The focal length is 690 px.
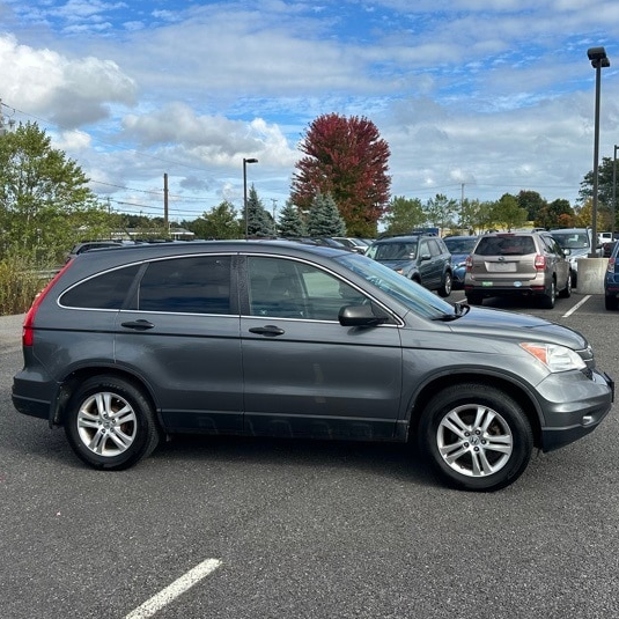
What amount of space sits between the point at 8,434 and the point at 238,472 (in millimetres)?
2530

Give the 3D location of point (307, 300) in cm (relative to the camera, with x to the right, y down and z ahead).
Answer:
(-2, -6, 483)

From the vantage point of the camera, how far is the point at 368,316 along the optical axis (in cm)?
454

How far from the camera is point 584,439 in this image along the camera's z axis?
5624mm

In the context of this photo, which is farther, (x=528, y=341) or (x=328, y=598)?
(x=528, y=341)

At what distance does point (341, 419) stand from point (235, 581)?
1.46m

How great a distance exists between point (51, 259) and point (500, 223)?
60439 mm

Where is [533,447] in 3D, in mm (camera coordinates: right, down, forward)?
(1494, 916, 4594)

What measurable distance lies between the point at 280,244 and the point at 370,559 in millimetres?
2358

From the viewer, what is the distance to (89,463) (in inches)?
204

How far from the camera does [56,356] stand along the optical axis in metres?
5.16

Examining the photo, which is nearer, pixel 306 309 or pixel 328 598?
pixel 328 598

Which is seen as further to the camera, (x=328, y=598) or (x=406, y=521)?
(x=406, y=521)

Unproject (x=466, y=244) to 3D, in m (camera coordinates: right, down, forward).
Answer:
(5.51, -2.27, 24.12)

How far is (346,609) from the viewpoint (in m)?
3.19

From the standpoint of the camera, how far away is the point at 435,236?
61.7 ft

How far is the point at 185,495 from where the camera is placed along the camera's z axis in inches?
183

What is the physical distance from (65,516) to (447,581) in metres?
2.40

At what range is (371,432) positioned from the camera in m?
4.66

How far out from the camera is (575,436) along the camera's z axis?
14.6ft

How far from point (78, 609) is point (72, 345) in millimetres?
2253

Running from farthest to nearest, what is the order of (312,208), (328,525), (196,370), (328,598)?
(312,208)
(196,370)
(328,525)
(328,598)

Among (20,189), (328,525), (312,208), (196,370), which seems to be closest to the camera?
(328,525)
